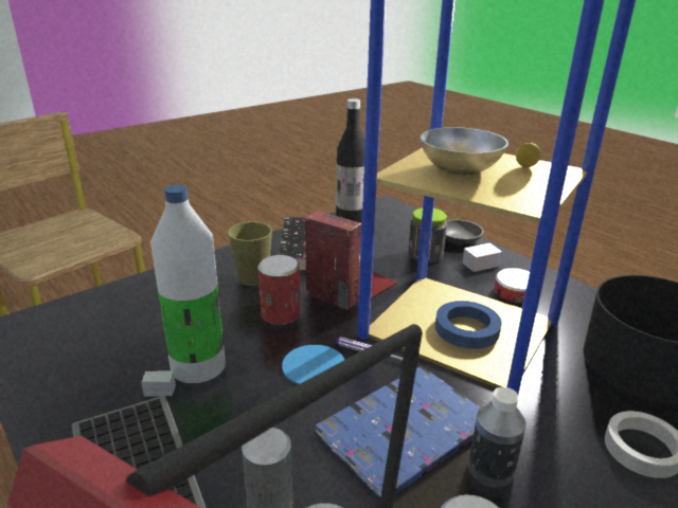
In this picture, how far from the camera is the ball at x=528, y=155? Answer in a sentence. The distance between the lens and the ball at x=528, y=155 is 89.8 centimetres.
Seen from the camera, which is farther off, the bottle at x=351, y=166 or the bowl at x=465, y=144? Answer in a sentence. Between the bottle at x=351, y=166 and the bowl at x=465, y=144, the greater distance from the camera belongs to the bottle.
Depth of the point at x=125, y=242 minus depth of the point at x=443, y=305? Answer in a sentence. Measured from the camera, the point at x=125, y=242 sits behind the point at x=443, y=305 by 99.2 centimetres.
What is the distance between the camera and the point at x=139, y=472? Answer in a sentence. The photo places the point at x=139, y=472 at a depth of 19.9 centimetres.
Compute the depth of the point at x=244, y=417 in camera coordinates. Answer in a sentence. The point at x=244, y=417 sits 24.9 centimetres from the camera.
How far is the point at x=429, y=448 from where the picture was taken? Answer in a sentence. Judging by eye, the point at x=429, y=448 is 77.2 centimetres from the camera.
